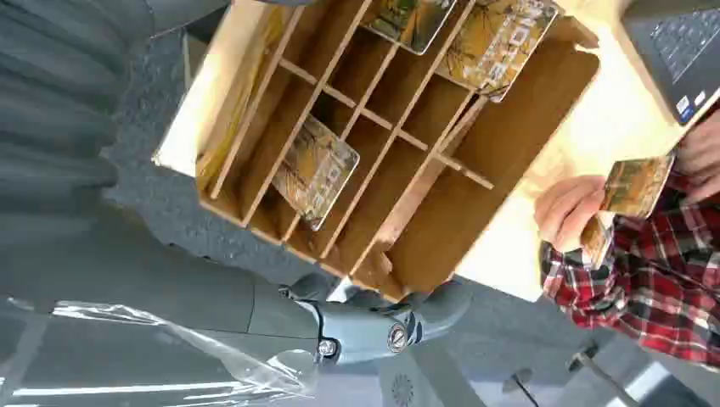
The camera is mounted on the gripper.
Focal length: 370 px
The point at (699, 198) vs the point at (357, 77): how much deeper into the scene is the first? No need to be exact.
About 328 mm.

If I drew a straight line from the point at (700, 305) to the point at (672, 146), how long would it be? No need to be exact.
~229 mm

dist the point at (433, 281) to the point at (638, 331)? No need to be exact.
I'd say 473 mm.

Which one's nearer, the point at (465, 157) or the point at (700, 305)?
the point at (465, 157)

quick q: the point at (433, 281) under 500 mm from the cam? Return a boolean.
True

Estimate how far from the lens the point at (638, 331) is. No need to be exact.
It's about 542 mm away.

how far away is the point at (672, 146) from the camera in this shot
No need to be exact.
I'd estimate 536 mm.

